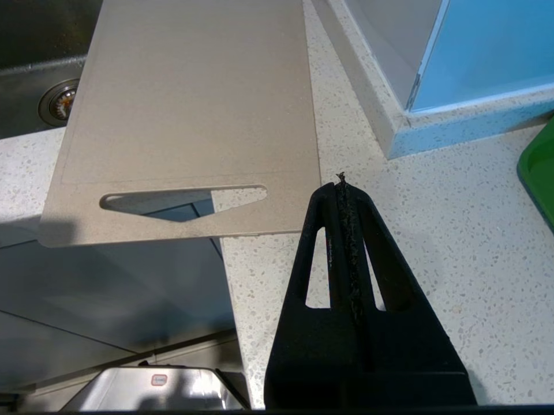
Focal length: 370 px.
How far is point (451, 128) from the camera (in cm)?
35.3
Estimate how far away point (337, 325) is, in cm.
8.2
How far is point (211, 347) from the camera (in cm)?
111.1
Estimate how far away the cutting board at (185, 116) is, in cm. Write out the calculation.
Real size ≈ 25.5 cm
Endpoints: (68, 124), (313, 109)
Apparent size = sqrt((313 - 68)^2 + (124 - 109)^2) = 245 px
Depth = focal length * real size / apparent size = 370 * 25.5 / 245 = 38.5 cm
